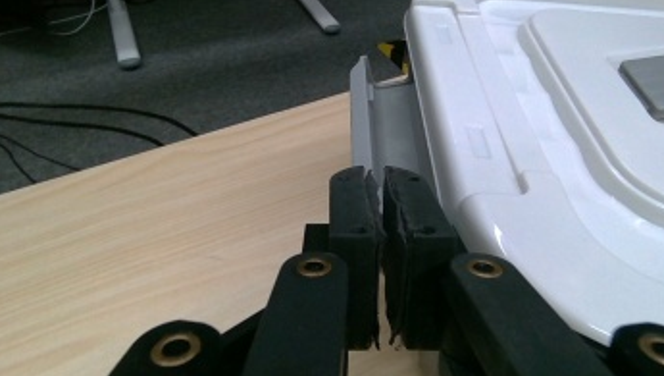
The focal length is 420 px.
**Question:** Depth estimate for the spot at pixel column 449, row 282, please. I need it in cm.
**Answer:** 7.5 cm.

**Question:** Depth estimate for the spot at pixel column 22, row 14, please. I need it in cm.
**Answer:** 131.9 cm.

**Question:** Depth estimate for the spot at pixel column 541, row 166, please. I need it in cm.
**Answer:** 11.3 cm.

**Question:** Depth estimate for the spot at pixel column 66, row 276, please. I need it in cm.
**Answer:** 21.2 cm.

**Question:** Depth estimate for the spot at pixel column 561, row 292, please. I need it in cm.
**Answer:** 8.1 cm.

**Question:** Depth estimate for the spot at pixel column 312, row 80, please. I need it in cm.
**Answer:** 142.2 cm.

